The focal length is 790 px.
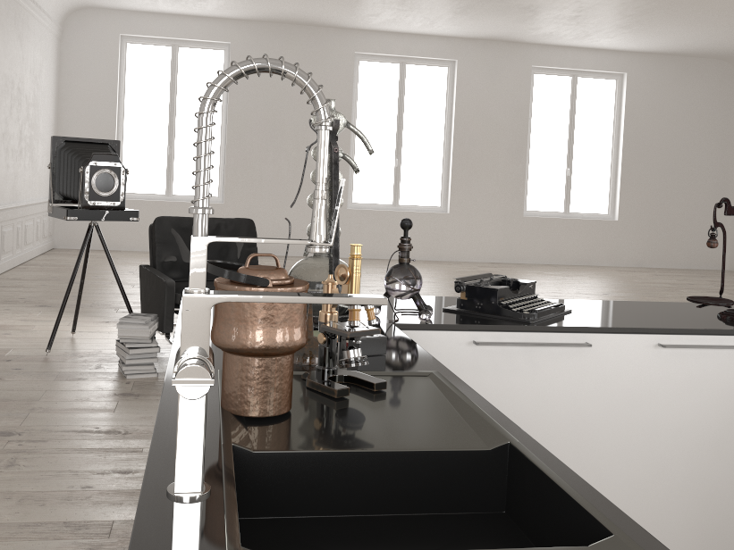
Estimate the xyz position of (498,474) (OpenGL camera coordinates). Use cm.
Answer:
(21, -33, -134)

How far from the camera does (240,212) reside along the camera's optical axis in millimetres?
12873

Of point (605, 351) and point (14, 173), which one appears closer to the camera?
point (605, 351)

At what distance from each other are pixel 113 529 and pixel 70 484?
1.57 feet

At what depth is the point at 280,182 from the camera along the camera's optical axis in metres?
12.9

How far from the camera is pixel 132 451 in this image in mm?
3714

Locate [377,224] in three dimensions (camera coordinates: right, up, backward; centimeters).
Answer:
(18, 86, -1335)

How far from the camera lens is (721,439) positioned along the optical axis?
2.64 m

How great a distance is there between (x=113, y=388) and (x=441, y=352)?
9.54ft

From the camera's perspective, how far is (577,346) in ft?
8.22

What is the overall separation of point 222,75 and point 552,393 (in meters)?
1.80

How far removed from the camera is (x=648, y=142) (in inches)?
557

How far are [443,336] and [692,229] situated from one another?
13407mm

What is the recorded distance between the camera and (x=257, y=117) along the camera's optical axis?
41.8 feet

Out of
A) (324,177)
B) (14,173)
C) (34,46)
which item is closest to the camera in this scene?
(324,177)

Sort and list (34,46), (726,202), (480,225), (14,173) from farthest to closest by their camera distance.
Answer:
(480,225), (34,46), (14,173), (726,202)

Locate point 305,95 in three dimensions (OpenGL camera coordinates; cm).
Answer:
(-102, 296, -1284)

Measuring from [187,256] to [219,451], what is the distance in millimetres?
4846

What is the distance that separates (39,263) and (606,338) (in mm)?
9330

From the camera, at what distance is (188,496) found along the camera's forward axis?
1.03 meters

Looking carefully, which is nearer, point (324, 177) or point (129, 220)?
point (324, 177)

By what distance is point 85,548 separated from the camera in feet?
9.08

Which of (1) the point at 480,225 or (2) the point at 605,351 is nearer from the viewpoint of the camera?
(2) the point at 605,351
